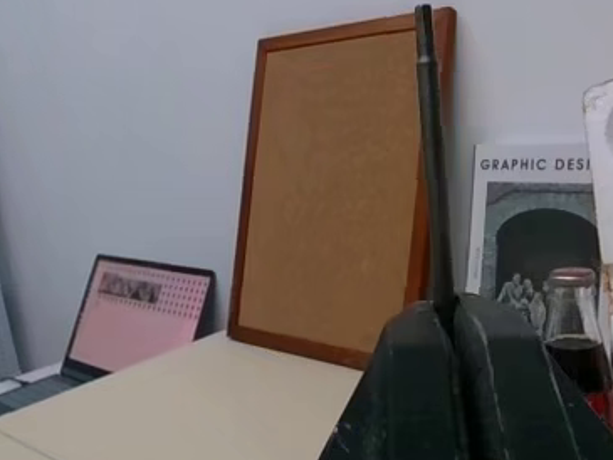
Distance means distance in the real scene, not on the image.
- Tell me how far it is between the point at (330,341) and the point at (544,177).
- approximately 0.300m
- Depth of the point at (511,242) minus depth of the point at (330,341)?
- approximately -0.108m
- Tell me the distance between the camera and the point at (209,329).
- approximately 1.041m
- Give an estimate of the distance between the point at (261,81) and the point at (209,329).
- approximately 0.394m
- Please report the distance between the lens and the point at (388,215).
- approximately 0.722m
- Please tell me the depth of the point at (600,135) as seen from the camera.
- approximately 0.523m
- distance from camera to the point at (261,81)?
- approximately 0.888m
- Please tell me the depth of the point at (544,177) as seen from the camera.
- approximately 0.632m
